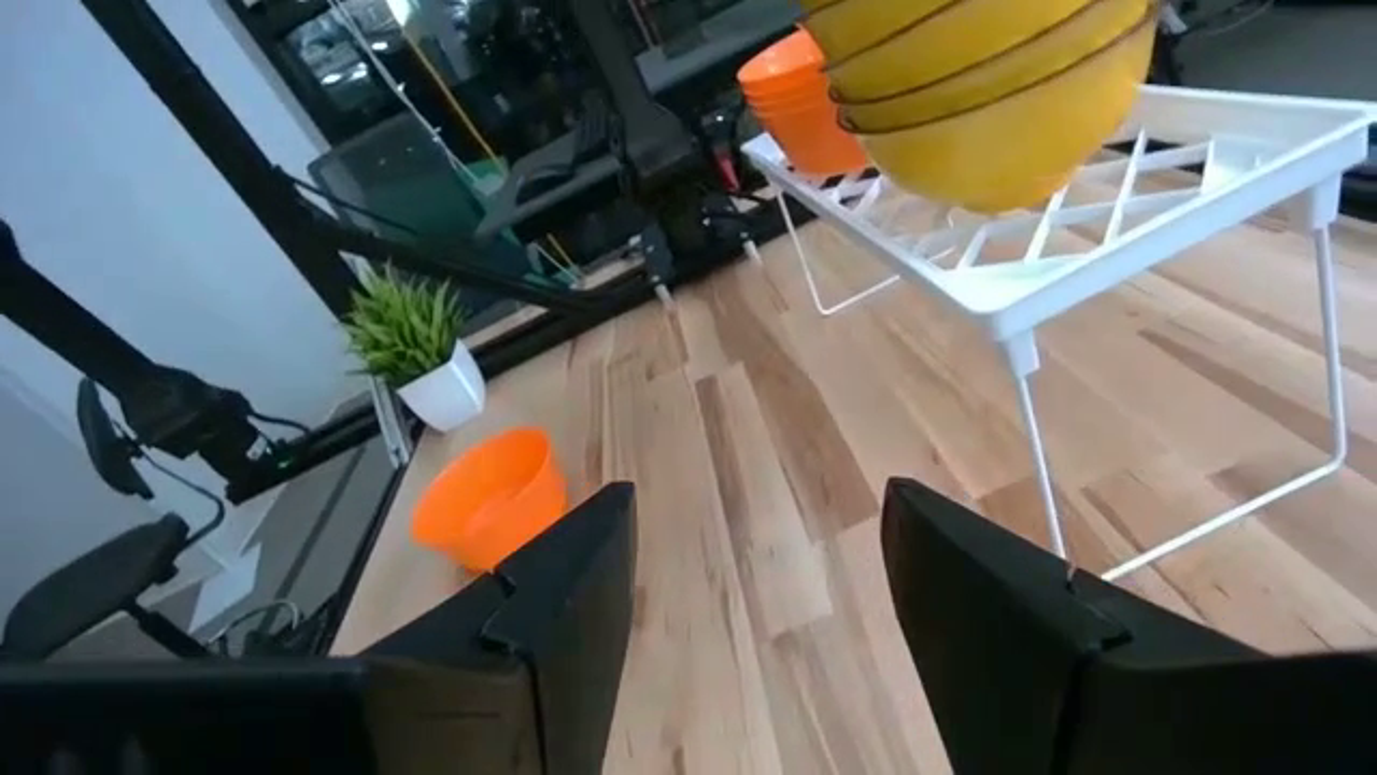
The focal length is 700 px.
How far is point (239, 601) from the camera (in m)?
2.44
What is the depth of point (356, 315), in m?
0.69
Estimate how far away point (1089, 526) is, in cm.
31.9
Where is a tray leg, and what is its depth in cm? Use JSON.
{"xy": [1330, 466], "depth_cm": 29.1}
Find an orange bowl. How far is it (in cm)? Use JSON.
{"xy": [495, 483], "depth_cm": 56.2}
